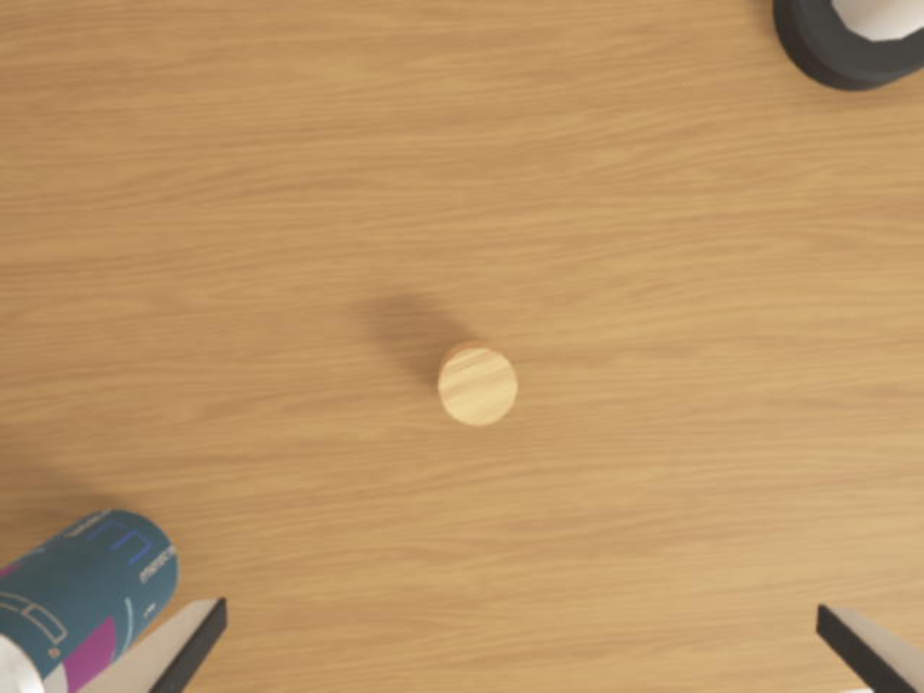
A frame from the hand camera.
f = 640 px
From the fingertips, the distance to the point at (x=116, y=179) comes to 0.312 metres.
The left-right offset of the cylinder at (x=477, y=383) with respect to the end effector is 0.006 metres left.
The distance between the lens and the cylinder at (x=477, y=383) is 0.304 metres.
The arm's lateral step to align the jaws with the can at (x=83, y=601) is 0.170 metres left.
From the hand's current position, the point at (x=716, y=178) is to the right.
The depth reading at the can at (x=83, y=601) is 0.265 metres.
